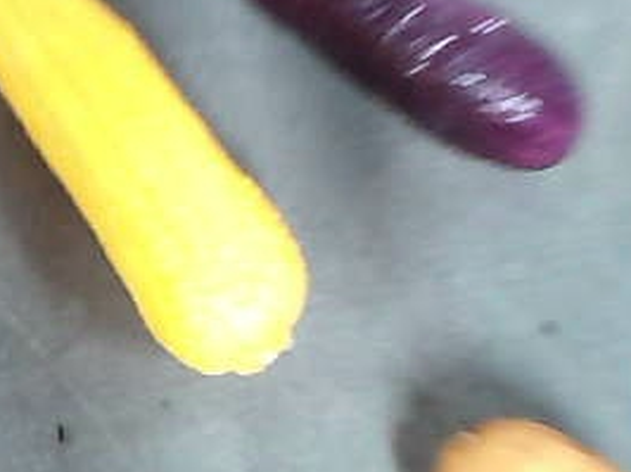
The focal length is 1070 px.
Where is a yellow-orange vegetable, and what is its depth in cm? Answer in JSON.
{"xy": [207, 257], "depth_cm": 27.2}
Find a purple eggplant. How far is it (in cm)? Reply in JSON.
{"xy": [416, 39], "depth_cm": 30.7}
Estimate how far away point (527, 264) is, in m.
0.334
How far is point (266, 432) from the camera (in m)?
0.302
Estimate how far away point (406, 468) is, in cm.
30.8
